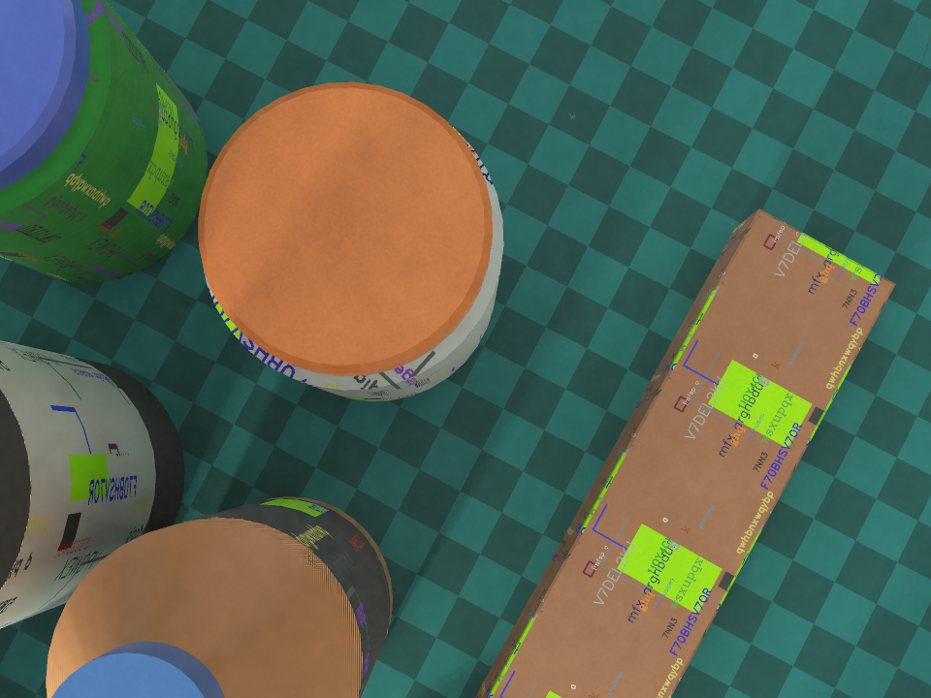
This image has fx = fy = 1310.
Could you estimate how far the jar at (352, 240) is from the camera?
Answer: 31.5 cm
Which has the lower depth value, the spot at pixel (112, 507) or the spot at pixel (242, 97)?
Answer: The spot at pixel (112, 507)
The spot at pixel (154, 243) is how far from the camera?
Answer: 40.6 cm
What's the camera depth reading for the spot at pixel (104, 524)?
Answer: 33.6 cm
